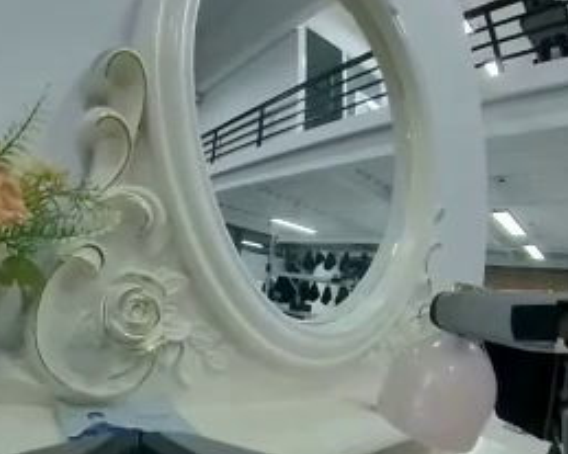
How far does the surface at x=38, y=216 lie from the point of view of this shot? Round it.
18 cm
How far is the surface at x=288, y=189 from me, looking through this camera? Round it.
47 cm
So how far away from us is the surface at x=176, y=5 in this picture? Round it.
30 cm
